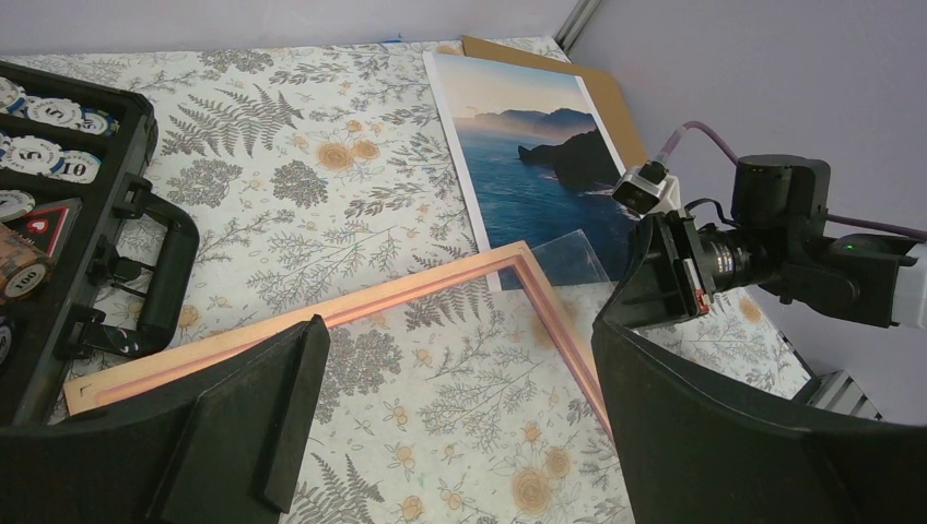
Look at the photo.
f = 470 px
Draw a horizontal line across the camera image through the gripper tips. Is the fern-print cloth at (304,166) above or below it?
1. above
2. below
1
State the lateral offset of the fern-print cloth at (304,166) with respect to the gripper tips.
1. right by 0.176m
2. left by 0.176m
2
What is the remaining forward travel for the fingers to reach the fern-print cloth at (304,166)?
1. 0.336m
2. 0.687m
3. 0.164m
1
